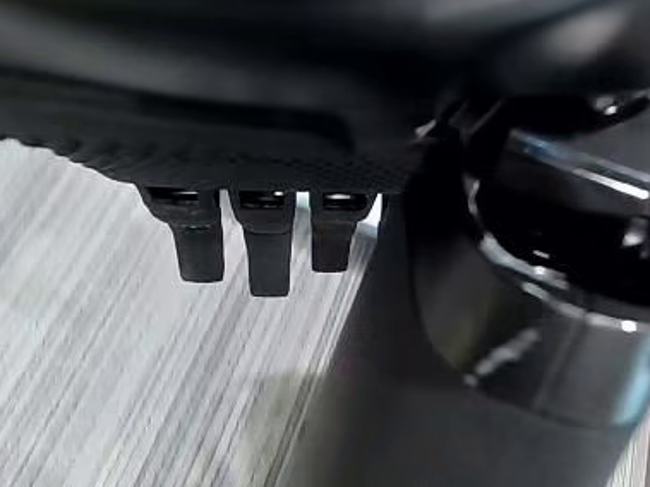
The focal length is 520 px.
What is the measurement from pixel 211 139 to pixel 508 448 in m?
0.053

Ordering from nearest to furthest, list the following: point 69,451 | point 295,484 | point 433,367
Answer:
point 433,367 < point 295,484 < point 69,451

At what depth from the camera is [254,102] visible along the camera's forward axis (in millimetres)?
61

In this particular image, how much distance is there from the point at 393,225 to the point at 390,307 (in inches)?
0.45

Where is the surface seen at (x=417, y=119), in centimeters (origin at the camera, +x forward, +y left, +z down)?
(6.4, -1.1, -1.5)

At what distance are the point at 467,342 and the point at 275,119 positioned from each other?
3.5cm

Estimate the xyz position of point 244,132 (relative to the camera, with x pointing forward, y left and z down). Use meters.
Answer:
(0.067, 0.010, -0.014)

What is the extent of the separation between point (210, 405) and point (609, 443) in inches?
23.91

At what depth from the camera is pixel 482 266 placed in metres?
0.057

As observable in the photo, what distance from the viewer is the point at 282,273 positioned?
0.181 m

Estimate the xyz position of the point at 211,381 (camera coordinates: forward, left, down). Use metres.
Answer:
(0.626, 0.135, 0.167)

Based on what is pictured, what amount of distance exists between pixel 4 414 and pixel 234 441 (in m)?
0.250

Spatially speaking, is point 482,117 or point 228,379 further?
point 228,379

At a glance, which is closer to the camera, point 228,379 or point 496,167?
point 496,167

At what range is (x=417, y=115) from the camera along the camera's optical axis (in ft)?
0.207

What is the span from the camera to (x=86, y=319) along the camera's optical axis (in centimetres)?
62.8

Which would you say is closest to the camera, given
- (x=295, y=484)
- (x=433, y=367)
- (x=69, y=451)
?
(x=433, y=367)

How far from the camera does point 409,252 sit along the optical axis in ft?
0.219

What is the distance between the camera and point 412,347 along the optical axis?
6.4 centimetres

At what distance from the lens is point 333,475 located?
78 millimetres

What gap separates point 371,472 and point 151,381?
1.958 ft

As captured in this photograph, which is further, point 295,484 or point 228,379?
point 228,379

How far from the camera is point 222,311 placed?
2.161 feet
